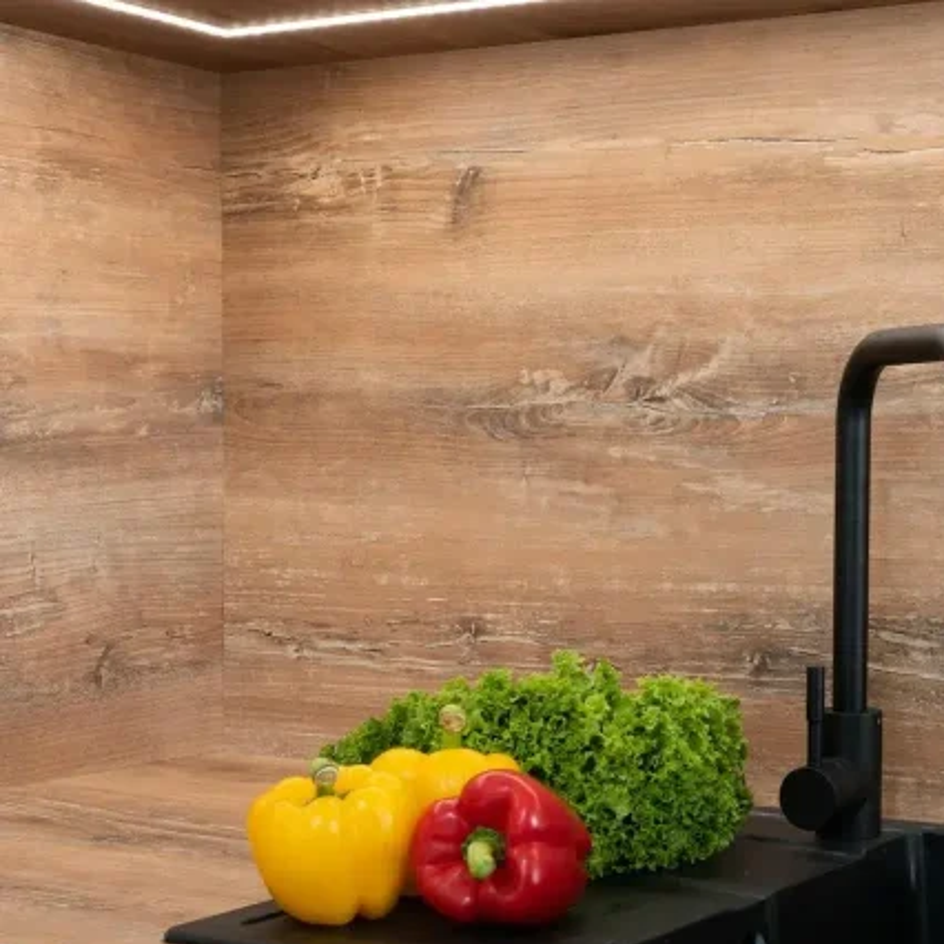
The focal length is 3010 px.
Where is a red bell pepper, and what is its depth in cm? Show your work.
Location: (501, 852)
Edge pixels: (413, 854), (590, 852)
Size in the image = √((590 - 413)² + (854 - 852)²) = 177 px
True size ≈ 9.1 cm
Depth = focal length · true size / size in the image = 3010 · 9.1 / 177 = 154.8 cm
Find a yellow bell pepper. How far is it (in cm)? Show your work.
Location: (333, 843)
Edge pixels: (260, 874), (417, 807)
Size in the image = √((417 - 260)² + (874 - 807)²) = 171 px
True size ≈ 8.7 cm
Depth = focal length · true size / size in the image = 3010 · 8.7 / 171 = 153.1 cm
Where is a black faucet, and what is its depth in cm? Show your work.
Location: (849, 714)
Edge pixels: (818, 834), (925, 329)
Size in the image = √((925 - 818)² + (834 - 329)²) = 516 px
True size ≈ 29.8 cm
Depth = focal length · true size / size in the image = 3010 · 29.8 / 516 = 173.8 cm
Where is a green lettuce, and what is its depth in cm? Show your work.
Location: (597, 754)
Edge pixels: (388, 705), (747, 789)
Size in the image = √((747 - 388)² + (789 - 705)²) = 369 px
True size ≈ 20.3 cm
Depth = focal length · true size / size in the image = 3010 · 20.3 / 369 = 165.6 cm
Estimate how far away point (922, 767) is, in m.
1.82
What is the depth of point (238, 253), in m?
2.06
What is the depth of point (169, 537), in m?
2.03
